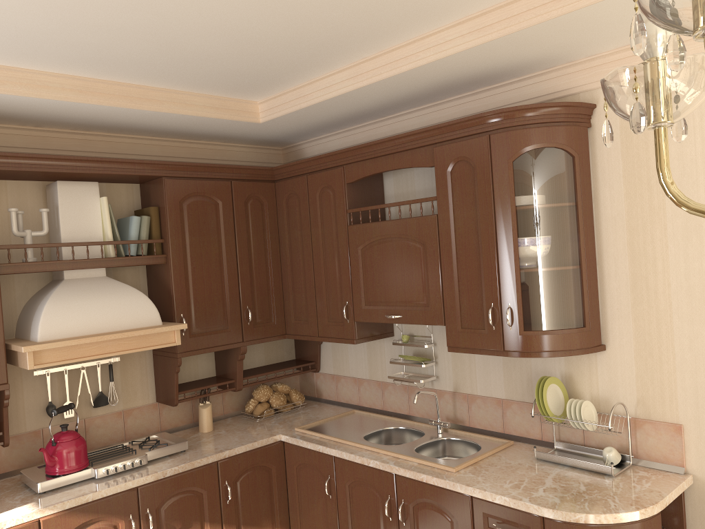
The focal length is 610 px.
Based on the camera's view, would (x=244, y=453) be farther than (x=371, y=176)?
No

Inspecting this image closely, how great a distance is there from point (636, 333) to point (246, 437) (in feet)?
6.53

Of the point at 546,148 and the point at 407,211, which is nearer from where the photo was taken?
the point at 546,148

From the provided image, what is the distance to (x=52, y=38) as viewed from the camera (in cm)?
216

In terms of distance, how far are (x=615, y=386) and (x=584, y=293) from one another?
0.41m

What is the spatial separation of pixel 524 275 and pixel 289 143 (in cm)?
195

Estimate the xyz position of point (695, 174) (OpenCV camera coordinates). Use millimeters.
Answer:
(1274, -333, 2266)

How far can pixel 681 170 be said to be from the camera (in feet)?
7.55

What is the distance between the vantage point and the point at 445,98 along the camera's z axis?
300cm

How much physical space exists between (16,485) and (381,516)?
5.41 ft

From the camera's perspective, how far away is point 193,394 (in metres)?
3.56

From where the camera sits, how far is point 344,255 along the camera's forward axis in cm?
325

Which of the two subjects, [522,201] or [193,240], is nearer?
[522,201]

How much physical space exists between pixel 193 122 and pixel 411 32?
131 cm

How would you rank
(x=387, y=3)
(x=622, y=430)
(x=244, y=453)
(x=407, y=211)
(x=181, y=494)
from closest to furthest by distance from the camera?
(x=387, y=3)
(x=622, y=430)
(x=181, y=494)
(x=244, y=453)
(x=407, y=211)

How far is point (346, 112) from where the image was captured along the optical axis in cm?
316

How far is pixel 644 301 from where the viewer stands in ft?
7.97

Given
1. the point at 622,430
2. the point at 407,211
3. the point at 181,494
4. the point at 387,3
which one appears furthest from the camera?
the point at 407,211

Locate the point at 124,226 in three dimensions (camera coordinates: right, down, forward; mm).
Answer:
(-1196, -200, 3200)

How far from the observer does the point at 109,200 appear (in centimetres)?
328

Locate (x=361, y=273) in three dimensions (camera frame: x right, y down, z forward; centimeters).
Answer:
(5, 5, 317)

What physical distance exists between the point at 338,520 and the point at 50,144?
2.35m

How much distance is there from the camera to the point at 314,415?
360 cm
